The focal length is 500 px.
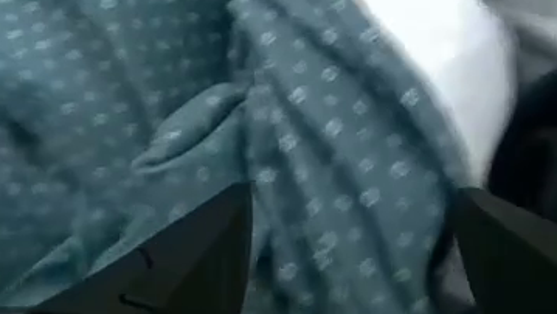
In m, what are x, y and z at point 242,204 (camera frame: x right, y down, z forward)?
(-0.007, 0.009, 0.098)

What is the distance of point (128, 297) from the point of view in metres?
0.063

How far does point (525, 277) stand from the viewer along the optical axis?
0.078m

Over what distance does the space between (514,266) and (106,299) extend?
0.204 feet

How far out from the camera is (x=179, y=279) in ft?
0.221

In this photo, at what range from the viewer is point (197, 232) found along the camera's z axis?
8.3 cm

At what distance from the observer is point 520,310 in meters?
0.080

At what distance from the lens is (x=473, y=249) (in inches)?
3.78

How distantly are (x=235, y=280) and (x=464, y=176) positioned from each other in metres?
0.073

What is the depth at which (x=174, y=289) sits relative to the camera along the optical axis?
65 millimetres

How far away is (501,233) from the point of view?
3.33 inches

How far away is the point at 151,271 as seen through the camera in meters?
0.069

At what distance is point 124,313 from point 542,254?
5.8cm

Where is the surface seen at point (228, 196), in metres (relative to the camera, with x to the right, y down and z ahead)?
(-0.010, 0.008, 0.100)

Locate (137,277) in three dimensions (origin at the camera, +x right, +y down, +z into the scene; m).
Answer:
(-0.018, 0.016, 0.068)
